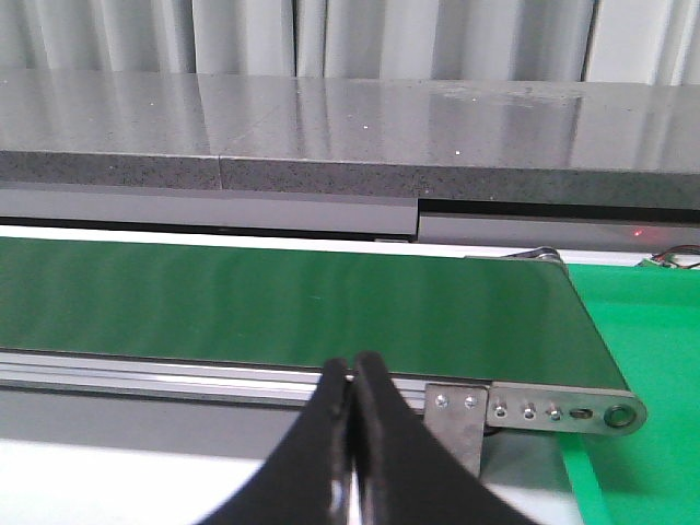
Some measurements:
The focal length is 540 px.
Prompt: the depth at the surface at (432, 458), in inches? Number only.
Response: 2.9

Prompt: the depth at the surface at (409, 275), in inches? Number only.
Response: 16.0

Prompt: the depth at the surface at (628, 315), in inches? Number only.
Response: 18.9

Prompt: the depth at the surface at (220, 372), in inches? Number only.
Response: 12.3

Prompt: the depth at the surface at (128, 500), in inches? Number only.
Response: 12.3

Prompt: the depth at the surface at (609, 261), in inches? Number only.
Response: 23.2

